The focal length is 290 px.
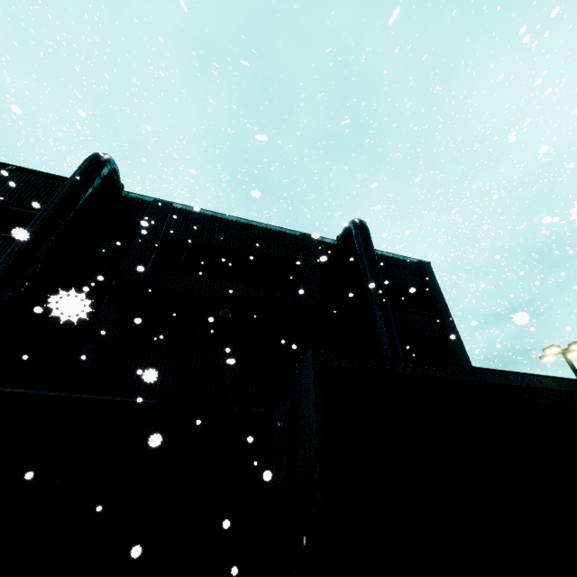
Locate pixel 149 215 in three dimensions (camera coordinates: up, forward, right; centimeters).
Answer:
(356, 1414, -683)

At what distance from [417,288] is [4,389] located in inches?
730

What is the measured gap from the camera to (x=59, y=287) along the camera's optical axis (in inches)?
432

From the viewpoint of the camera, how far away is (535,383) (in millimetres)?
4512

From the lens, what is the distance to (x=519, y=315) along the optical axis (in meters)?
2.76

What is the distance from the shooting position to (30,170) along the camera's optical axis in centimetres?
1369

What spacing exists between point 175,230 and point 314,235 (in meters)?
11.9

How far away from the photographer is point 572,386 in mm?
4688

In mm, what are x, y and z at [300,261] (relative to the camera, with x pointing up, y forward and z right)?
(1473, 15453, 652)

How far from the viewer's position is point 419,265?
18359 mm

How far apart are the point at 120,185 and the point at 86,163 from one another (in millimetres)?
2594

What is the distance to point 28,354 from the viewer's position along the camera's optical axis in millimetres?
9352

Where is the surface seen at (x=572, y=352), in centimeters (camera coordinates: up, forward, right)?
(-386, 1753, 1728)

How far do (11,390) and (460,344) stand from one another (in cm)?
1838

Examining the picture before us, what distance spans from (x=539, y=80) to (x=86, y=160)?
16362 mm

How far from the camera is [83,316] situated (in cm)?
129

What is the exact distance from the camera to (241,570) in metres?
7.82
